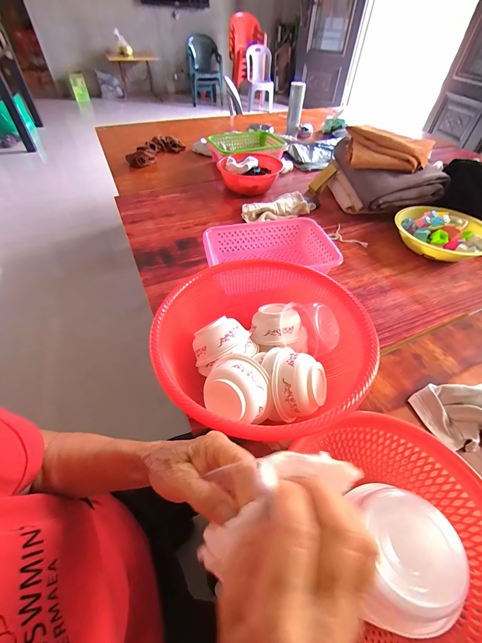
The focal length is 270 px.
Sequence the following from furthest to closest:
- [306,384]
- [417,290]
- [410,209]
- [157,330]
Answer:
1. [410,209]
2. [417,290]
3. [157,330]
4. [306,384]

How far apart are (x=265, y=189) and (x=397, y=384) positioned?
78.9 cm

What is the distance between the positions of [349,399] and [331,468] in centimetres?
18.7

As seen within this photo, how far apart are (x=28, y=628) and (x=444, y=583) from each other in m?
0.320

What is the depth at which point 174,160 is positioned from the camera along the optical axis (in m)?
1.242

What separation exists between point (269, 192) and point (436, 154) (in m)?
1.016

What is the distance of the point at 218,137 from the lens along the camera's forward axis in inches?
46.90

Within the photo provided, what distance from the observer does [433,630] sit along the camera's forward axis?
238mm

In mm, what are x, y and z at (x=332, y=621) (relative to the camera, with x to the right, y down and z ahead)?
(44, 144, 130)

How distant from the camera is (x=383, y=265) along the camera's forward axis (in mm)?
736

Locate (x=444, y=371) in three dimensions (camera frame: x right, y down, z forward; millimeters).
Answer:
(390, 97, 521)

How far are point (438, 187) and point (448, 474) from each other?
843mm

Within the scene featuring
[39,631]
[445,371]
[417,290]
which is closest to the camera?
[39,631]

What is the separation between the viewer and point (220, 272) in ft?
1.779

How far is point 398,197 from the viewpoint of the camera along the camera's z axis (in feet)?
2.715

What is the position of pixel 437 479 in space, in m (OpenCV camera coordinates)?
(0.256, 0.206, 0.353)

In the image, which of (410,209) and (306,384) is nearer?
(306,384)

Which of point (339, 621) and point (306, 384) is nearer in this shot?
point (339, 621)

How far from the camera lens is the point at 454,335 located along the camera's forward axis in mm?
579

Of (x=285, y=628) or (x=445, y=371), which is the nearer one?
(x=285, y=628)

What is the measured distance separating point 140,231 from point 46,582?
2.647ft

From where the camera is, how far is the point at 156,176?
43.17 inches

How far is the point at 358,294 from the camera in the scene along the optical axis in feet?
2.173
